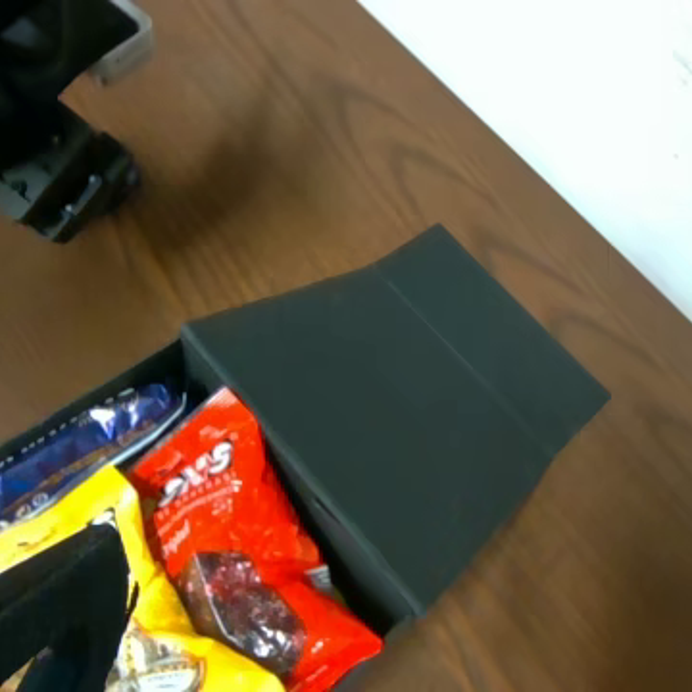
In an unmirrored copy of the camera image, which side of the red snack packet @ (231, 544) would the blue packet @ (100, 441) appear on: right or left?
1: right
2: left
2
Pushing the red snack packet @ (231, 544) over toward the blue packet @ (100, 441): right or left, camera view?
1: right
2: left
2
